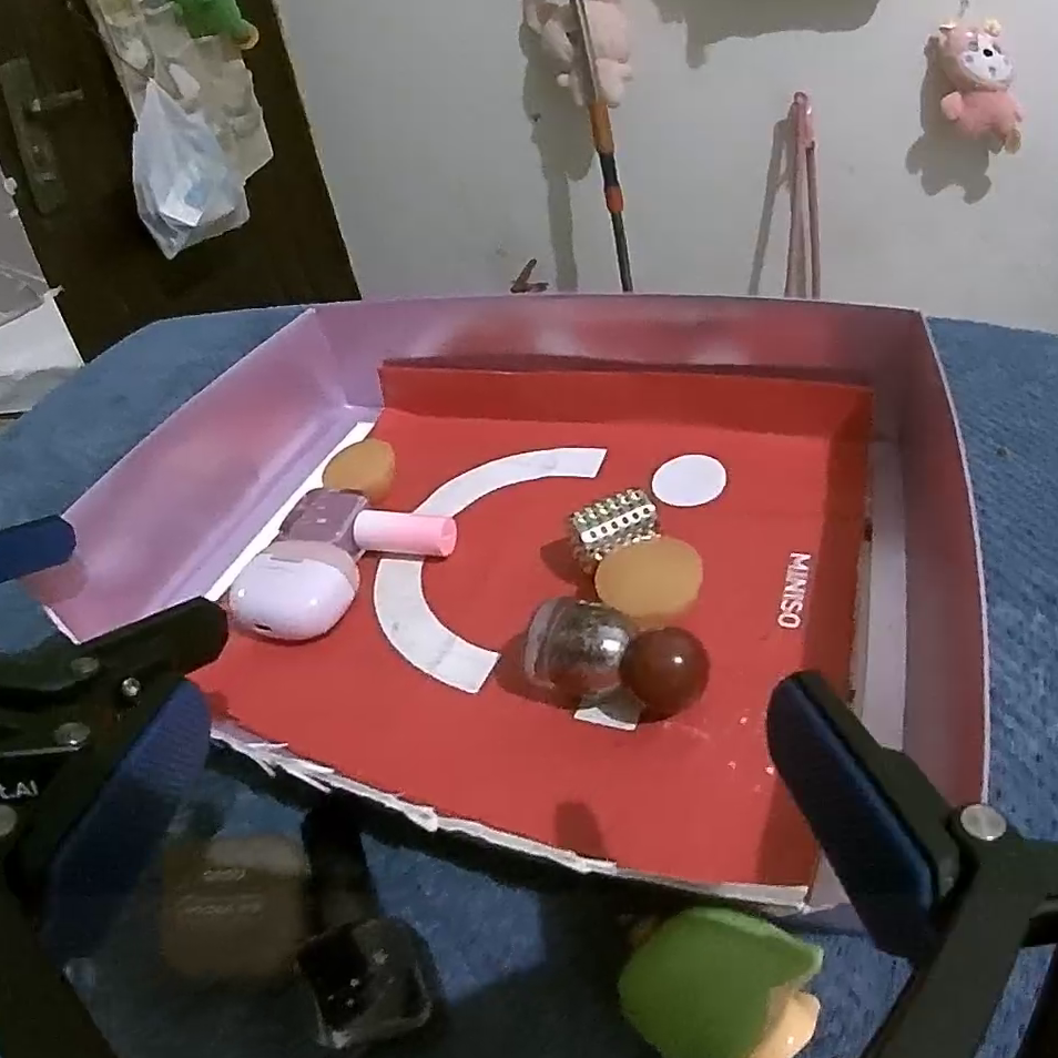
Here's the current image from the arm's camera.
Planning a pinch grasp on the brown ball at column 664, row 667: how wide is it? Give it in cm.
Somewhere near 2.5 centimeters.
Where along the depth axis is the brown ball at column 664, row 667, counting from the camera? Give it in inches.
Approximately 7.4 inches.
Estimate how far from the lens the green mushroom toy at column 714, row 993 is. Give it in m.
Estimated at 0.106 meters.
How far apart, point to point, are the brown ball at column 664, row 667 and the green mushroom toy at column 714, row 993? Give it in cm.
That's roughly 9.8 centimeters.
